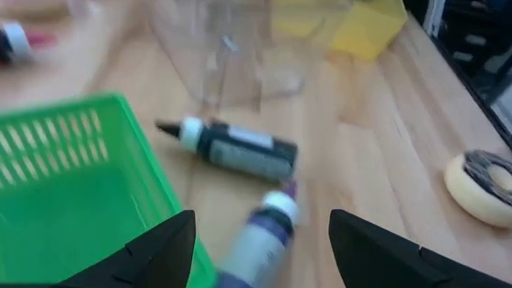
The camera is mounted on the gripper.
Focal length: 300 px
Query: Does the ray from the fingers go within 0.8 inches of the white cap @ (x=193, y=125)? Reply YES or NO.
Result: NO
Query: Which is closest to the pincers, the green basket @ (x=56, y=189) or the chocolate-iced doughnut @ (x=487, y=182)?
Result: The green basket is closer.
Query: What is the depth gap between the gripper fingertips and the white cap @ (x=193, y=125), along the approach direction only (inches)?
Result: 5.5 inches ahead.
